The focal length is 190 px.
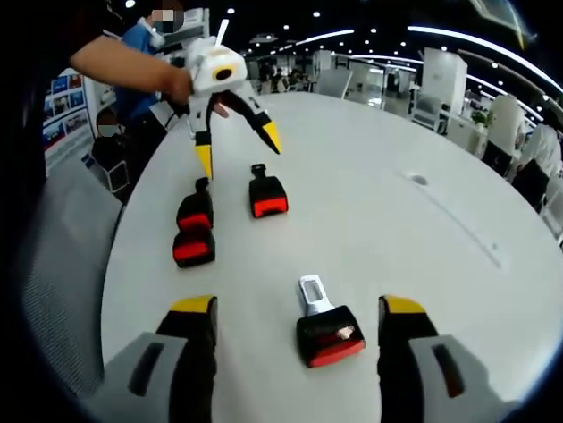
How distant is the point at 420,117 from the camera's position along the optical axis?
1.946 metres

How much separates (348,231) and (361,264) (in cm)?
5.1

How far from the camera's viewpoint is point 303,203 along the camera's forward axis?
278 mm

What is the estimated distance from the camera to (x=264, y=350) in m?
0.132

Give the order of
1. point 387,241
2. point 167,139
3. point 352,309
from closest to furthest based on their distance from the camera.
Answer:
point 352,309
point 387,241
point 167,139

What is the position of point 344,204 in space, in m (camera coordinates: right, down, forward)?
(0.094, -0.011, 0.270)

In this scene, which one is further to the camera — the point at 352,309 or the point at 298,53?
the point at 298,53

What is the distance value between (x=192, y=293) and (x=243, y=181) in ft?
0.710

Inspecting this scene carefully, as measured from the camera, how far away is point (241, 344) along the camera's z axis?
137mm

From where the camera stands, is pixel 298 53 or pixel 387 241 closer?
pixel 387 241

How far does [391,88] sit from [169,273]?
6.312 m

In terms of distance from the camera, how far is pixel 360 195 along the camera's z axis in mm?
284

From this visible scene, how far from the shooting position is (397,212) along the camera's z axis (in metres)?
0.248

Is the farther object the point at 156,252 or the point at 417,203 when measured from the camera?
the point at 417,203

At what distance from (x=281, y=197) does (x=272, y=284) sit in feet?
0.375

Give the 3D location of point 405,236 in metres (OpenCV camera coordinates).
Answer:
(0.165, 0.033, 0.212)

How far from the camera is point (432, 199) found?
26.4 centimetres

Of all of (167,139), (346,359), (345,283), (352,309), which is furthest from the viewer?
(167,139)

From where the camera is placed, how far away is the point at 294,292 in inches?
6.88

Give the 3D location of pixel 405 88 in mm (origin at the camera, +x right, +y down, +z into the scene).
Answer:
(3507, -3617, 3687)

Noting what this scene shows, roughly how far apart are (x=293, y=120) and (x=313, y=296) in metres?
0.654

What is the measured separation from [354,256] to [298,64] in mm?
6797

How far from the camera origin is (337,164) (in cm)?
36.2
